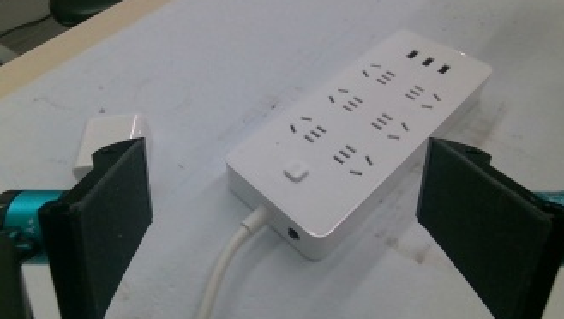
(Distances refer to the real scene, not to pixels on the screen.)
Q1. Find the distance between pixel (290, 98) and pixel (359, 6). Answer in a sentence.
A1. Between pixel (290, 98) and pixel (359, 6), the distance is 7.2 in.

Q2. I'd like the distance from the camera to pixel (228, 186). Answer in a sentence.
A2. The scene depth at pixel (228, 186) is 10.4 in.

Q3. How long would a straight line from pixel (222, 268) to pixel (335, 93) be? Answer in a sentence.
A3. A string stretched from pixel (222, 268) to pixel (335, 93) would measure 6.0 in.

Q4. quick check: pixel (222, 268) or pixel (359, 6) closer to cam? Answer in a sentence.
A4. Out of pixel (222, 268) and pixel (359, 6), closest to the camera is pixel (222, 268).

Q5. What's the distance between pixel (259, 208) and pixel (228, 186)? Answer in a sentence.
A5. Pixel (259, 208) and pixel (228, 186) sit about 1.6 in from each other.

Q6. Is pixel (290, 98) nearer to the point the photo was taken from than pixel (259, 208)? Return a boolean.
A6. false

